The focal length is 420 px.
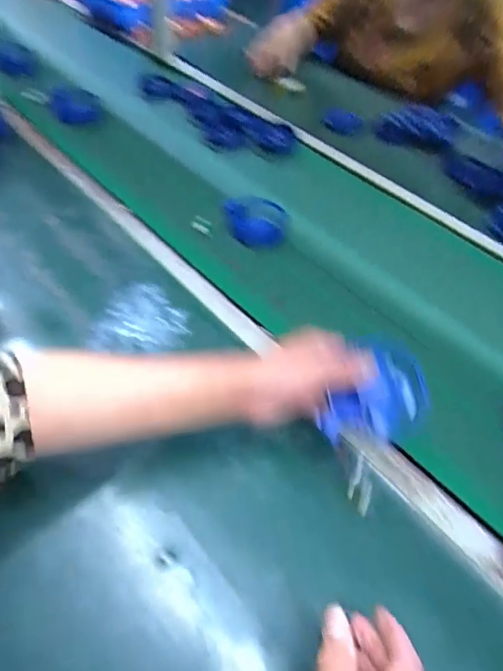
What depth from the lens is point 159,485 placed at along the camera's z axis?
402 mm

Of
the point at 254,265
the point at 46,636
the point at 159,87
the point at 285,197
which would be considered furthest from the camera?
the point at 159,87

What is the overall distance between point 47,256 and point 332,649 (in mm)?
544

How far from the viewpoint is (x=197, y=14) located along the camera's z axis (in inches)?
44.79

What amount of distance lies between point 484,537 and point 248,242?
0.483 metres

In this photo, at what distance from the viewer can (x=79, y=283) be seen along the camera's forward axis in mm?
551

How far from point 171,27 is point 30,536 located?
3.987 feet

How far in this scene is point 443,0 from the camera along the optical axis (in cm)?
86.7

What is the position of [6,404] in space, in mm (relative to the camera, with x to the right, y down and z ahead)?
(-179, 51, 306)

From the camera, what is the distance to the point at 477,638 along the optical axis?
340mm

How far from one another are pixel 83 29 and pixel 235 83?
1.914ft

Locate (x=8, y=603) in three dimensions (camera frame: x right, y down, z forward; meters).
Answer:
(-0.198, 0.218, 0.340)

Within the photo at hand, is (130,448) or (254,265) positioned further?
(254,265)

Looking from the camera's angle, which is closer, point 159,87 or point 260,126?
point 260,126

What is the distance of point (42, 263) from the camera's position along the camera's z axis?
1.855 feet

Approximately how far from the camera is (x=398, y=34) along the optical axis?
0.921 meters

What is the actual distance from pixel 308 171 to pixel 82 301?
505 mm

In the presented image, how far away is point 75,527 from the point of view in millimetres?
378

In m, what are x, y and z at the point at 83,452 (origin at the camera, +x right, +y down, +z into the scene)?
(-0.163, 0.113, 0.405)

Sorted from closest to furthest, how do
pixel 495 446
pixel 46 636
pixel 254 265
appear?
pixel 46 636
pixel 495 446
pixel 254 265

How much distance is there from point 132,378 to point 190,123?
2.245 ft

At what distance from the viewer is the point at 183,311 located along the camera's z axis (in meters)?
0.531

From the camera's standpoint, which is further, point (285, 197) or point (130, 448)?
point (285, 197)
